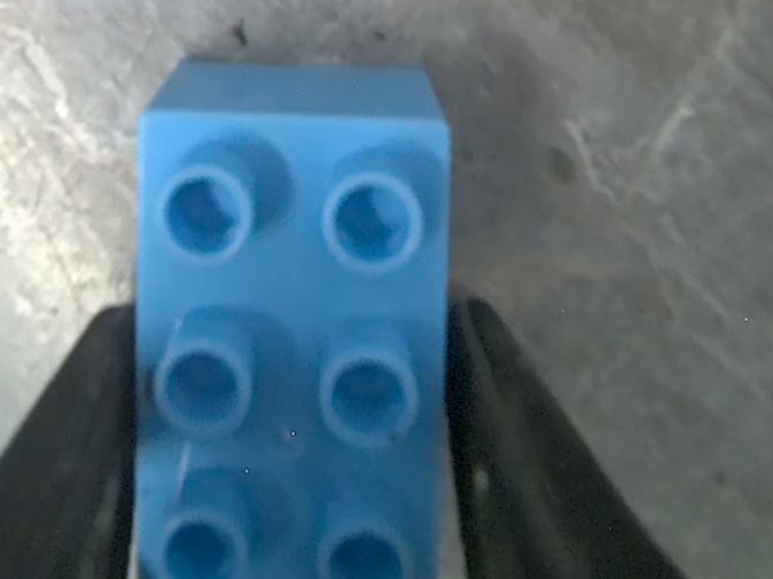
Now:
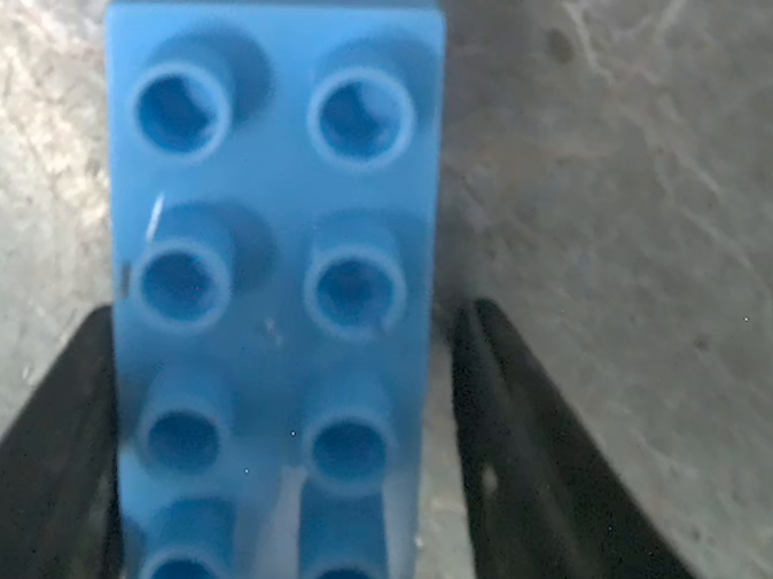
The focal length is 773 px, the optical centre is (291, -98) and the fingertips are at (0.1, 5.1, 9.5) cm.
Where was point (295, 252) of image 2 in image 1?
[311, 358]
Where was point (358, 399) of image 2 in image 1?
[374, 512]
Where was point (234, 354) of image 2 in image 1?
[254, 464]
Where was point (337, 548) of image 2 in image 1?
out of view
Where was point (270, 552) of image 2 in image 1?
out of view
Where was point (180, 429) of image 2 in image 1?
[200, 542]
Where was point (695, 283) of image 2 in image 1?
[709, 413]
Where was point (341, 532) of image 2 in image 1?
out of view
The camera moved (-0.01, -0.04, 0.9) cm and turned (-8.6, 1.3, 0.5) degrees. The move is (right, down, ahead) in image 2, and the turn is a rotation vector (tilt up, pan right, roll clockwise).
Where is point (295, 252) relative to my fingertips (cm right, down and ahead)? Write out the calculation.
Same point in image 1: (311, 358)
Lens distortion: small, but non-square pixels can throw off triangulation
Estimated depth: about 7.6 cm
Right of the camera: about 0.0 cm
Down from the camera: about 3.2 cm
Offset = (right, down, depth) - fingertips = (0.0, 3.2, 7.6) - (0.1, 5.1, 9.5) = (-0.1, -1.9, -1.9) cm
If I closed now, would that point be between the fingertips? no
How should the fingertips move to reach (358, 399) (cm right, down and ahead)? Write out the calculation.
Same point in image 1: (374, 512)
Lens distortion: small
Corrected for the turn = (374, 512) rotated by (8.6, -1.3, -0.5) degrees = (353, 341)
Parallax in y = 341 - 399 = -58 px
Pixels from centre = 341 - (-98) = 439 px
Depth = (focal length * move down - pixels from centre * move ahead) / parallax = (773 * (-0.04) - 439 * 0.9) / (-58) = (-30.92 - 395.1) / (-58) = -426.02 / (-58) = 7.3 cm
Right of the camera: about 0.6 cm
Down from the camera: about 4.4 cm
Offset = (right, down, depth) - fingertips = (0.6, 4.4, 7.3) - (0.1, 5.1, 9.5) = (0.5, -0.7, -2.2) cm
If I closed now, would that point be between the fingertips? maybe
